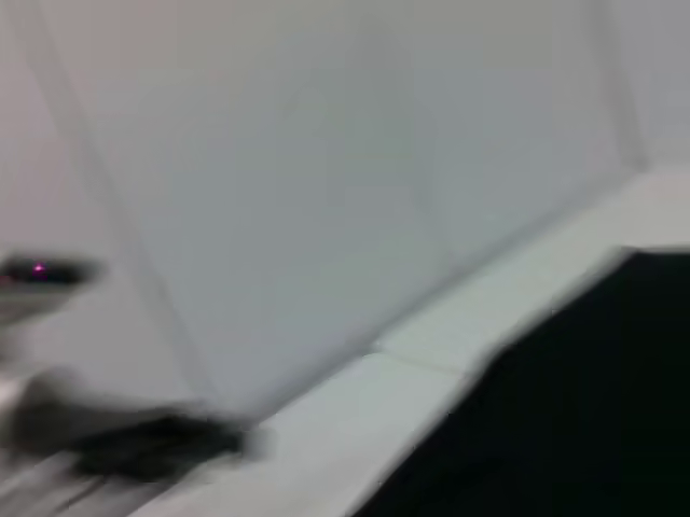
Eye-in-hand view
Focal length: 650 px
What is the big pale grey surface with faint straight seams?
a wall or panel
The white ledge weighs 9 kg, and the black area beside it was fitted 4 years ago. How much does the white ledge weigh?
The white ledge weighs 9 kg.
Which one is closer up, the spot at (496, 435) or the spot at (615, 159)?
the spot at (496, 435)
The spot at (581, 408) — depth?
55.7 centimetres
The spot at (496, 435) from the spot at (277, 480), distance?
23.9 centimetres
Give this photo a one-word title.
Motion
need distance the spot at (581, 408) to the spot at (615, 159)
63.2 centimetres
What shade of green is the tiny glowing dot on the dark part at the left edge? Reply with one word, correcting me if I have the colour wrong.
Pink
